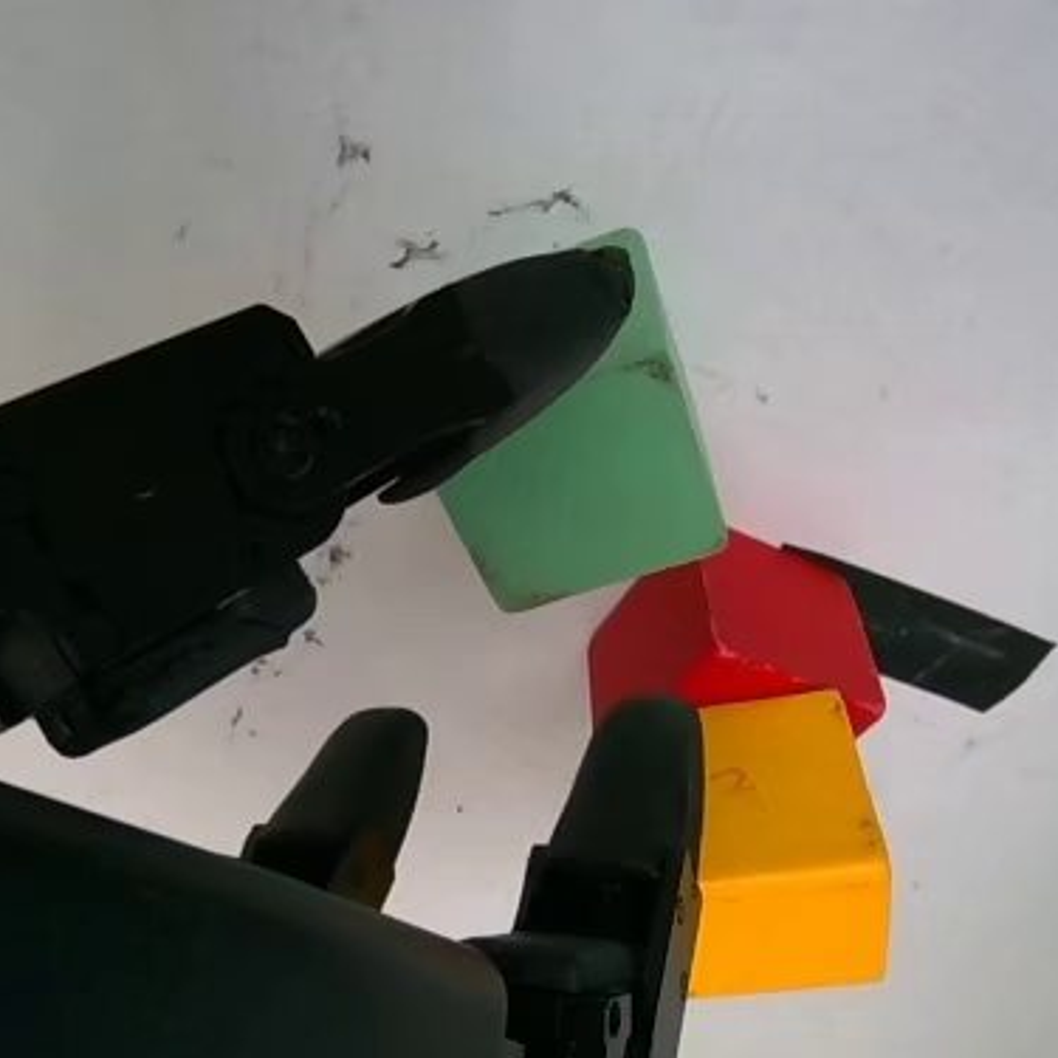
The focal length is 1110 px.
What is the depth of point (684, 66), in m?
0.20
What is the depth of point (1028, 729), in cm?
31.7
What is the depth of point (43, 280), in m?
0.23
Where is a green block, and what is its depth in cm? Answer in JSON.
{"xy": [593, 461], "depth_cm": 20.0}
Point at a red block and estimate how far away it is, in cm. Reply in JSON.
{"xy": [734, 627], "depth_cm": 23.8}
